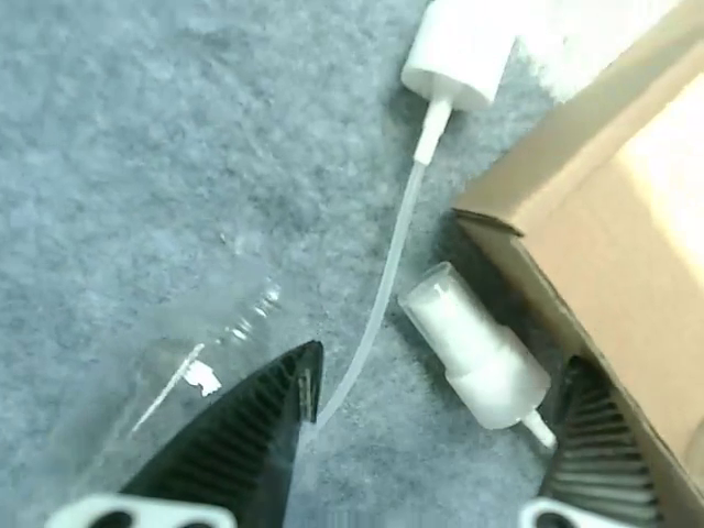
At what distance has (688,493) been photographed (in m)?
0.110

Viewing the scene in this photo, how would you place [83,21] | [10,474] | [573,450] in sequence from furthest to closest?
[10,474]
[83,21]
[573,450]

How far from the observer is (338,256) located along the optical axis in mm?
137

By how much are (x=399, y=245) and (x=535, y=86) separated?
0.055 m

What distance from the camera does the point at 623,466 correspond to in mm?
85

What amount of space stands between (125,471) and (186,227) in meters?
0.074

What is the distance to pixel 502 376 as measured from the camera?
0.124 m

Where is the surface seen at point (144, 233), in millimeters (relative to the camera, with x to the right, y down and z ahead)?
(-59, -8, 133)

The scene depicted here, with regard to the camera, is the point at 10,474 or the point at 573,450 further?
the point at 10,474

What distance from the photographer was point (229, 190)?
0.432ft

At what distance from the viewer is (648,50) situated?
11.5 cm

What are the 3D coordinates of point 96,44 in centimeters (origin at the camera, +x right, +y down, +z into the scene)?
(-6.7, -5.5, 12.3)

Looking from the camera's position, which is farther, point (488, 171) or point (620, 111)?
point (488, 171)

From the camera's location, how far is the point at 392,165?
0.133 m

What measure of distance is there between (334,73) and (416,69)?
2.5cm

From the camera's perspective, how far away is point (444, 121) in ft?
0.395

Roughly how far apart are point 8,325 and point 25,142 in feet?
0.162

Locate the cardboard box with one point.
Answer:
[616, 248]
